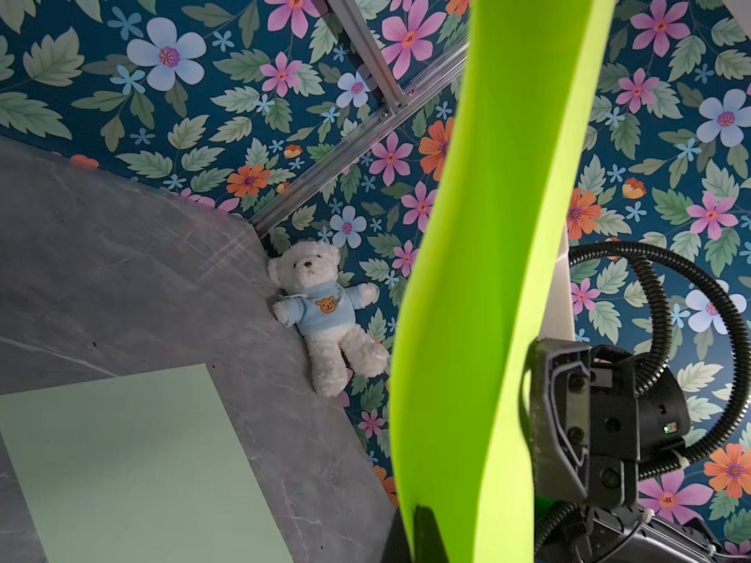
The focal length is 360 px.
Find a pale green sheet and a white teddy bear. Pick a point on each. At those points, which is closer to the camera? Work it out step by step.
Pale green sheet: pixel (167, 553), depth ≈ 35.3 cm
White teddy bear: pixel (320, 305), depth ≈ 72.5 cm
Compare the depths: 35.3 < 72.5
Closer: pale green sheet
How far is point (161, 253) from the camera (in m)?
0.53
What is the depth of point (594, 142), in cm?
66.2
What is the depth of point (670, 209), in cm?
63.2
